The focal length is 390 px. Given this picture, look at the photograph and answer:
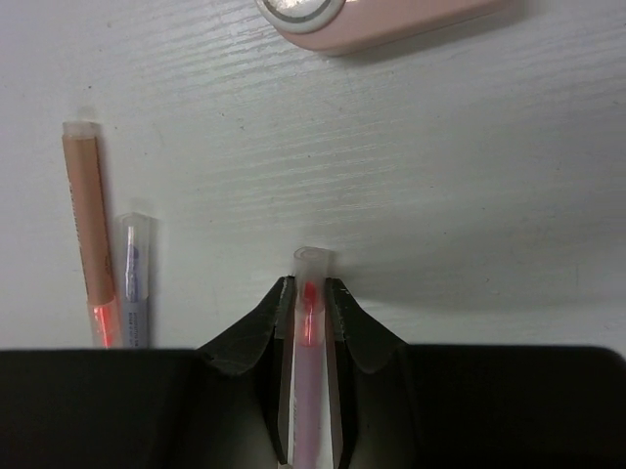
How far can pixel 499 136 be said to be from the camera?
0.118 m

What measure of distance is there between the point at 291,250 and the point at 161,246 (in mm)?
59

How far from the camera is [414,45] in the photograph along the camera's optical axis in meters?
0.115

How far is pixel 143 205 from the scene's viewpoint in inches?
6.33

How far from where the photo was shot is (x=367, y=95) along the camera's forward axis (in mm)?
124

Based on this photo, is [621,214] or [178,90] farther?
[178,90]

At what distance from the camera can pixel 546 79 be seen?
0.361 ft

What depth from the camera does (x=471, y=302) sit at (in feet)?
0.456

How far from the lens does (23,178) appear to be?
17.2 centimetres

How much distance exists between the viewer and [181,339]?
182mm

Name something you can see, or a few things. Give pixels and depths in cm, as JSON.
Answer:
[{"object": "orange pen", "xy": [84, 216], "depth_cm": 16.1}, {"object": "purple pen", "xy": [133, 265], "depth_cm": 17.0}, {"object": "pink eraser-like block", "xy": [391, 20], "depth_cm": 9.5}, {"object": "pink pen", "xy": [313, 262], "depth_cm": 14.9}]

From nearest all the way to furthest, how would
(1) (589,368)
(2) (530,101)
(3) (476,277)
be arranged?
(1) (589,368), (2) (530,101), (3) (476,277)

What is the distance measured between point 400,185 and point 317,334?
72 millimetres

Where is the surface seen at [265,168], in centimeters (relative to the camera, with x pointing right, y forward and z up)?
(-1.6, 14.1, 2.4)

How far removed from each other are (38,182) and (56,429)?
0.584 ft

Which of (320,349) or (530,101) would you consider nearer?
(530,101)

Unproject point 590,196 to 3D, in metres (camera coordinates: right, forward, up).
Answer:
(0.087, 0.117, 0.011)

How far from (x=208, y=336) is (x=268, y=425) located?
117mm
